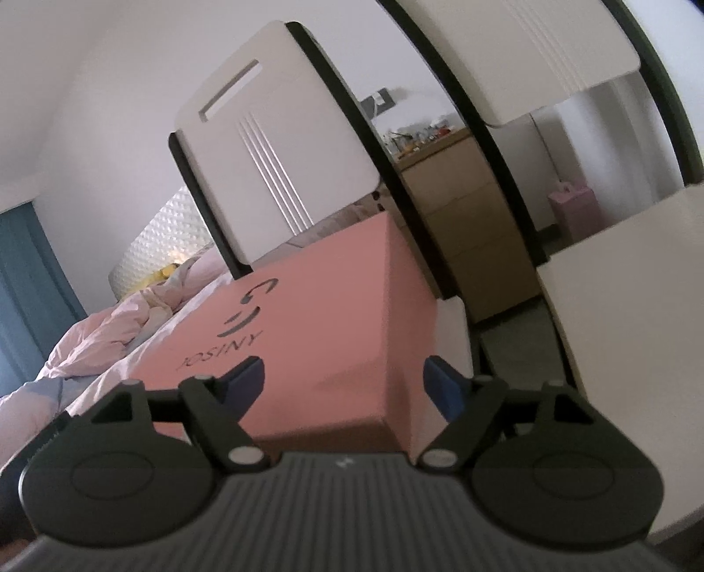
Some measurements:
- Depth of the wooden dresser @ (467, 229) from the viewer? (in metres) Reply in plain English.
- About 0.853 metres from the camera.
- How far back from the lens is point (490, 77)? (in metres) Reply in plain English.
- It's about 0.322 metres away.
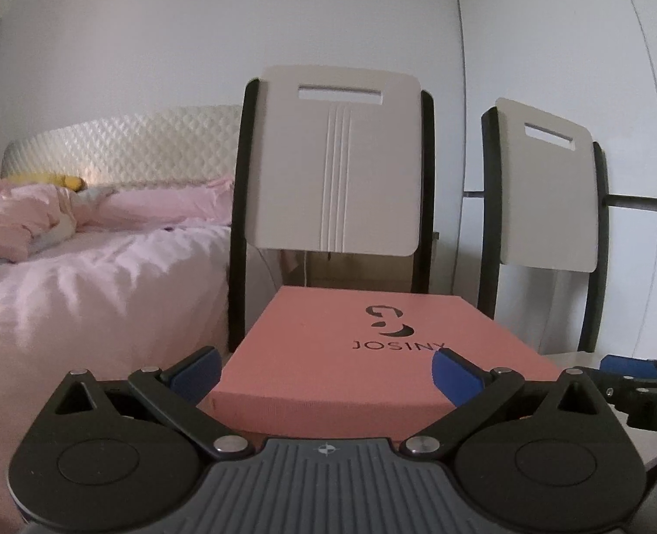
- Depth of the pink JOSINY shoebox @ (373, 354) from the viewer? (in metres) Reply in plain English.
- About 0.272 metres from the camera.
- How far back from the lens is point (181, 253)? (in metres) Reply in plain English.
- It's about 0.465 metres away.
